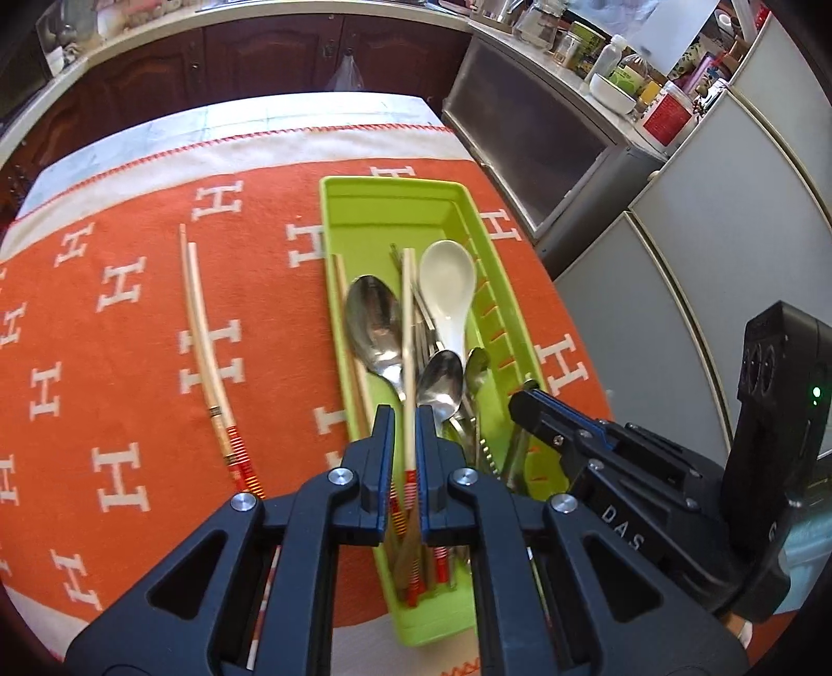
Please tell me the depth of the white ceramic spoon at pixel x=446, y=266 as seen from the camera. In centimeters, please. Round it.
23cm
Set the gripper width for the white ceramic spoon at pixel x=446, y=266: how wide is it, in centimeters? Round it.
3cm
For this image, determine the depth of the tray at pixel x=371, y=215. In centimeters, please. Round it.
25cm
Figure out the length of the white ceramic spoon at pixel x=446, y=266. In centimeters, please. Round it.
7cm
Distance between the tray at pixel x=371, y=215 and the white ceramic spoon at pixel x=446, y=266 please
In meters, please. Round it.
0.08m
